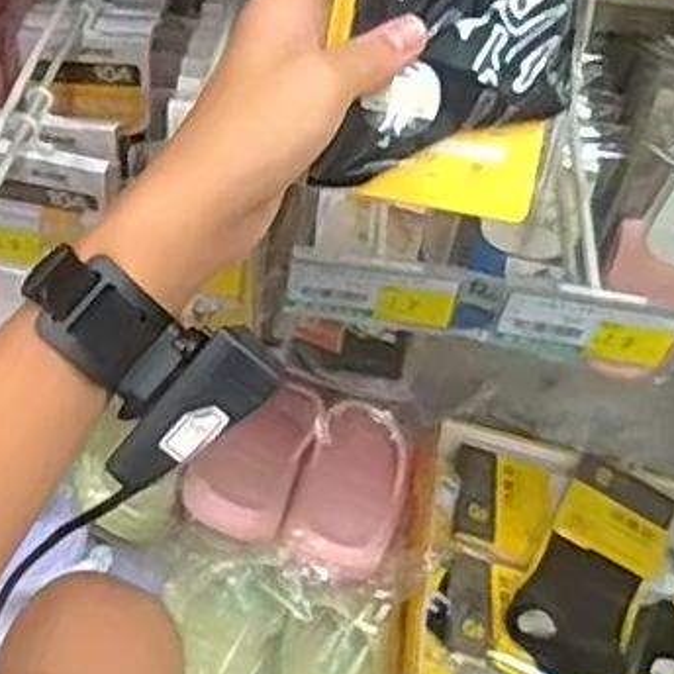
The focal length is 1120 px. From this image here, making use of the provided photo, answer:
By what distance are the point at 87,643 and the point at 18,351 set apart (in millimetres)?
305

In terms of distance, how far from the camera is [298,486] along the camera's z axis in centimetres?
104.2

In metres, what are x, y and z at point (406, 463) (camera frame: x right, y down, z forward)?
(0.063, 0.118, 1.099)

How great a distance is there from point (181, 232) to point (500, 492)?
2.357 feet

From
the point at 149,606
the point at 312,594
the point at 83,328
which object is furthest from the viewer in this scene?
the point at 312,594

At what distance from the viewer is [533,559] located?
1.022m

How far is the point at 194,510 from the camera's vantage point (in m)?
0.953

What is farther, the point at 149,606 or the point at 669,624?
the point at 669,624

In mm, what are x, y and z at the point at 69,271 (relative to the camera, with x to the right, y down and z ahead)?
(-91, -22, 373)

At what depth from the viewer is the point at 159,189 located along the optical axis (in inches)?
15.10

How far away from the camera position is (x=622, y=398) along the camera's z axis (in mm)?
1099

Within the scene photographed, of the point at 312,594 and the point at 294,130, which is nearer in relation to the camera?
the point at 294,130

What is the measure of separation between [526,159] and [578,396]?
670 millimetres

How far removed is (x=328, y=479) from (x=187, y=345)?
0.683 meters

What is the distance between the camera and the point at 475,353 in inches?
42.20

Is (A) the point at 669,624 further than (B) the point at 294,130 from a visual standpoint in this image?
Yes

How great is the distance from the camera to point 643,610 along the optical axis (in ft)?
3.327

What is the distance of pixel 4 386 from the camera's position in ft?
1.218

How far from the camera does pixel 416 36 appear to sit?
16.52 inches

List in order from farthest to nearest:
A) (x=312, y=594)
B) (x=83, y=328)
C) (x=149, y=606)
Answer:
(x=312, y=594) > (x=149, y=606) > (x=83, y=328)

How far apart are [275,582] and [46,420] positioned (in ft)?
1.927

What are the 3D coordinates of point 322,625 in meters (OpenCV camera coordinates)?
(-0.015, 0.237, 0.963)

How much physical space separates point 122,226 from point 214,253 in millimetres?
35
